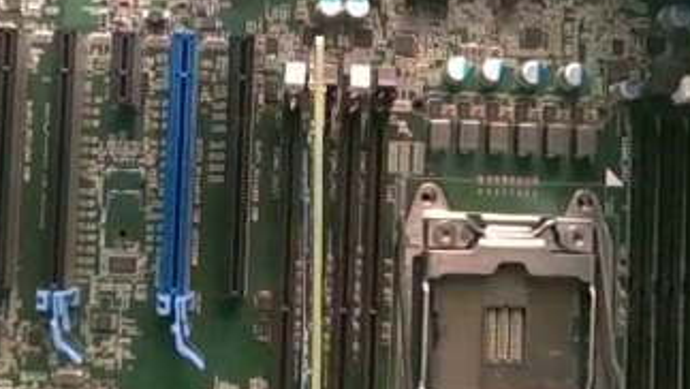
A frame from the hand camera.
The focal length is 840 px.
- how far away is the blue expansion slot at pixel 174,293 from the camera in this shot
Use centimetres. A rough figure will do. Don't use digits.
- Twenty-nine centimetres
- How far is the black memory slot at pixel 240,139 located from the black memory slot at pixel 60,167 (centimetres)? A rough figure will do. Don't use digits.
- Six centimetres
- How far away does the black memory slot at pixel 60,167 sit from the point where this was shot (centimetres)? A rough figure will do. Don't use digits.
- Twenty-nine centimetres
